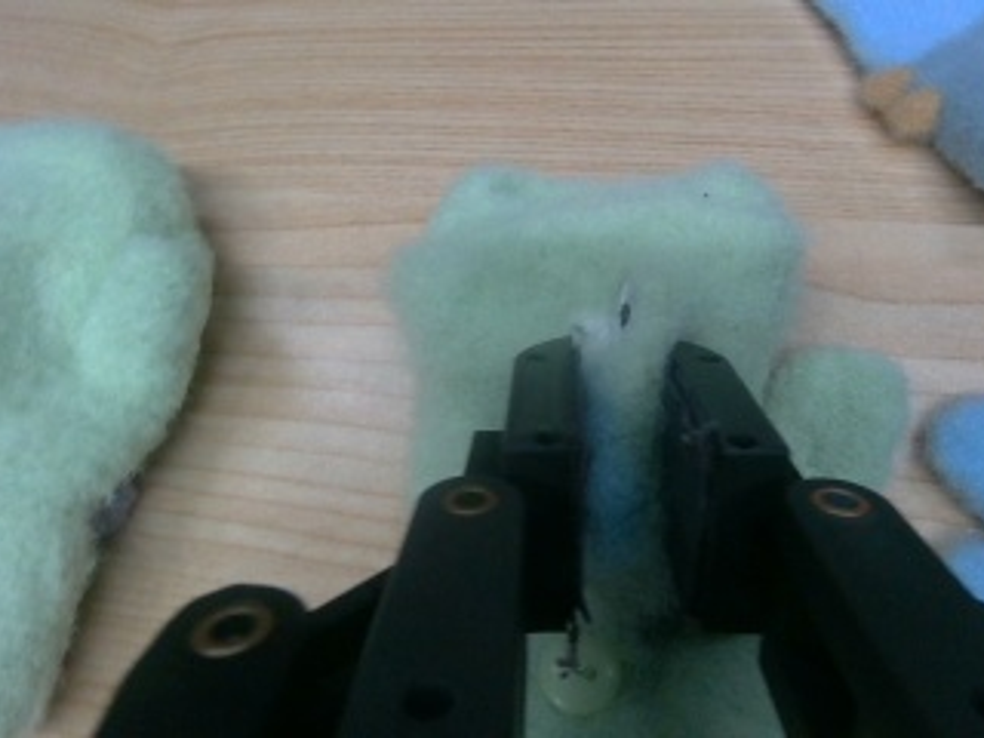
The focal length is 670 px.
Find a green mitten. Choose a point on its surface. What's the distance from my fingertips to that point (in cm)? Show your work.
Where the fingertips would meet: at (602, 407), depth ≈ 11.2 cm
Green mitten: at (53, 256), depth ≈ 12.1 cm
Ahead = object depth - fingertip depth = 12.1 - 11.2 = 0.9 cm
Right of the fingertips ≈ -9.9 cm
Down from the fingertips ≈ -2.7 cm
Distance = √(ahead² + right² + down²) = √(0.9² + (-9.9)² + (-2.7)²) = 10.3 cm
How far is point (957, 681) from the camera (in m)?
0.046
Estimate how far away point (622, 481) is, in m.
0.085
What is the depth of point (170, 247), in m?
0.124
